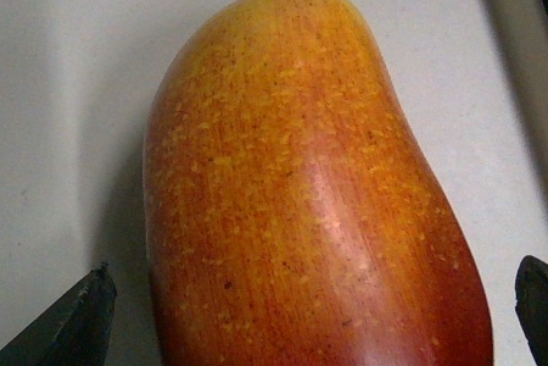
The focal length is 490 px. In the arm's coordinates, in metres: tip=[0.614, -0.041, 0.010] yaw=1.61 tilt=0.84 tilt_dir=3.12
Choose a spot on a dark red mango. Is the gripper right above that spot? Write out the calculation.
Dark red mango: at (312, 242)
Going straight down, the gripper lands at: (310, 289)
Gap right in the picture ≈ -0.003 m
Gap up in the picture ≈ 0.004 m
Picture right, in the arm's axes = (cos(yaw), sin(yaw)) = (cos(1.61), sin(1.61)) = (-0.039, 0.999)
Picture up, in the arm's axes = (-sin(yaw), cos(yaw)) = (-0.999, -0.039)
Move = gap right × picture right + gap up × picture up = -0.003 × (-0.039, 0.999) + 0.004 × (-0.999, -0.039) = (-0.004, -0.003) m
Target = tip + move = (0.614, -0.041) + (-0.004, -0.003) = (0.610, -0.044) m
Distance to move = √((-0.004)² + (-0.003)²) = 0.005 m
Lined up (within 0.02 m)? 0.005 < 0.02, so yes
